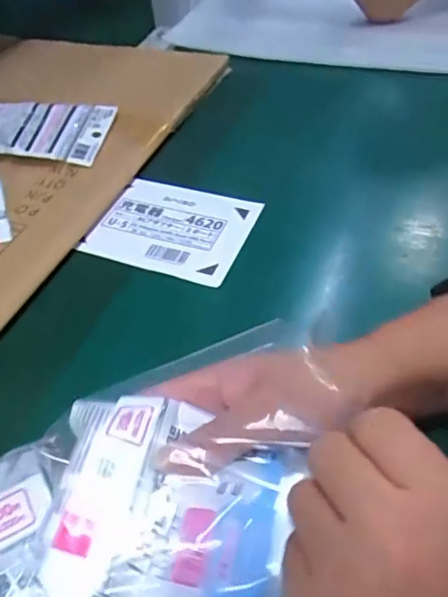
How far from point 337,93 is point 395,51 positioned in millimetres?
117

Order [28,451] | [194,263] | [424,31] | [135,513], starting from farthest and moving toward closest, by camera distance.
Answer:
[424,31] → [194,263] → [28,451] → [135,513]

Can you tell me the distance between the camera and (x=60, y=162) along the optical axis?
493mm

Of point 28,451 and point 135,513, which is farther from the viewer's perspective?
point 28,451

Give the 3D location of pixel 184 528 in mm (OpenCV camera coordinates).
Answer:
(-17, 98, 225)

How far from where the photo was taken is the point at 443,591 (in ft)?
0.474

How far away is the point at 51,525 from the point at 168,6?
78.5 cm

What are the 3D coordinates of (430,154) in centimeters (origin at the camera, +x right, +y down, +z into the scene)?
(28.8, -20.2, 74.9)

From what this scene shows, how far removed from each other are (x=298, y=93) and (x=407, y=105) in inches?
5.25

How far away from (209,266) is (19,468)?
8.11 inches

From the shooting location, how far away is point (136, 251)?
1.417 ft

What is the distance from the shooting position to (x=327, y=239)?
88.9 centimetres

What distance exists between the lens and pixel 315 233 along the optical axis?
34.21 inches

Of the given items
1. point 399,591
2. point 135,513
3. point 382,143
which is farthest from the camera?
point 382,143

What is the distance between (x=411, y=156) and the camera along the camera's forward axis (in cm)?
74.7

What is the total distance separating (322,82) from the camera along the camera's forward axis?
2.130 feet

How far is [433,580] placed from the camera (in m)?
0.145

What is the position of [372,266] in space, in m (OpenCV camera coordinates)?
(0.266, -0.058, 0.962)

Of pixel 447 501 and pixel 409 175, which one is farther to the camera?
pixel 409 175

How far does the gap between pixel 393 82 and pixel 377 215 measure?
0.271 metres

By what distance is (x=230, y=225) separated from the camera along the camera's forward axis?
0.448 metres

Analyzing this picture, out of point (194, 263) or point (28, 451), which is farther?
point (194, 263)

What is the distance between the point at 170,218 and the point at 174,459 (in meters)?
0.266
